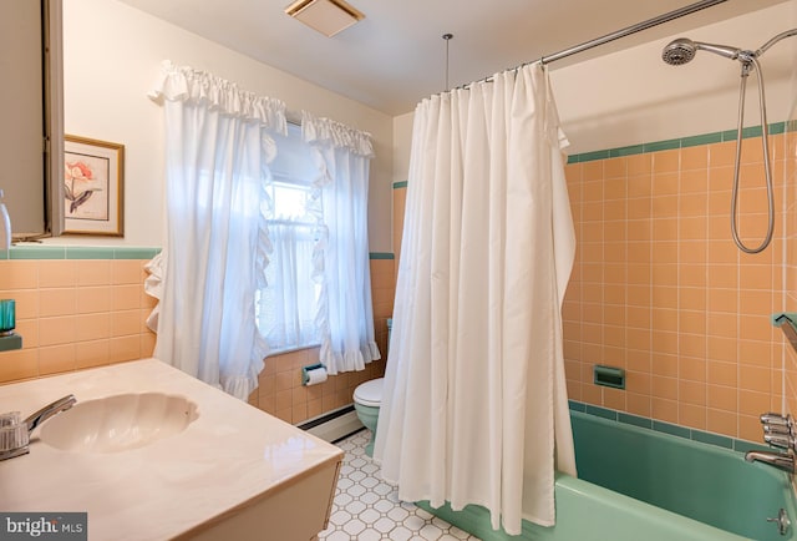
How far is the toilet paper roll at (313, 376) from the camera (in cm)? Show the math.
Opposite edges: (302, 375), (328, 375)
Physical size ≈ 16.0 cm
Size in pixels = 328 - 302 = 26 px
Focal length ≈ 370 px
Distance = focal length · physical size / size in pixels = 370 · 16.0 / 26 = 227.7 cm
